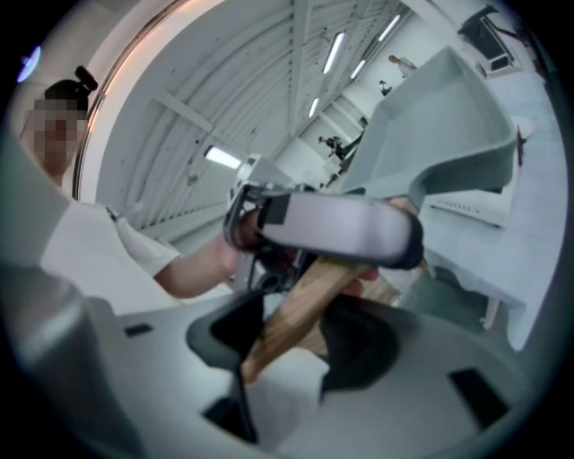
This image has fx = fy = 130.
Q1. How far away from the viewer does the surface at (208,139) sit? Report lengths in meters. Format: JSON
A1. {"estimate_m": 1.47}

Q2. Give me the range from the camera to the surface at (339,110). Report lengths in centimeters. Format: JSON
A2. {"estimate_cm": 486}

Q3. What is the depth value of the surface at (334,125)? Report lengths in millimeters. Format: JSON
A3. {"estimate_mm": 5091}

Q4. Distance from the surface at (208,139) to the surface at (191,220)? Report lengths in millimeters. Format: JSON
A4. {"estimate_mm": 2034}

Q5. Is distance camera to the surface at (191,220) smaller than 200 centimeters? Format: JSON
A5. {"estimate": false}

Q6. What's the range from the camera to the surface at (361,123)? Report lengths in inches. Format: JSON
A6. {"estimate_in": 193}

